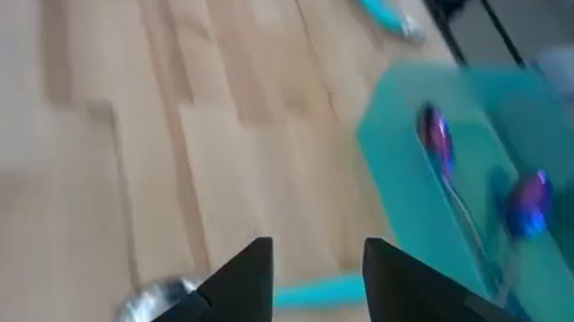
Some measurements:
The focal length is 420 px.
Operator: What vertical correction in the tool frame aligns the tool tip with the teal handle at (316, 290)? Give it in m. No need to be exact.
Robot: down 0.10
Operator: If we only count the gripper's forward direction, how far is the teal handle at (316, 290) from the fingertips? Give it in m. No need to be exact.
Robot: 0.13
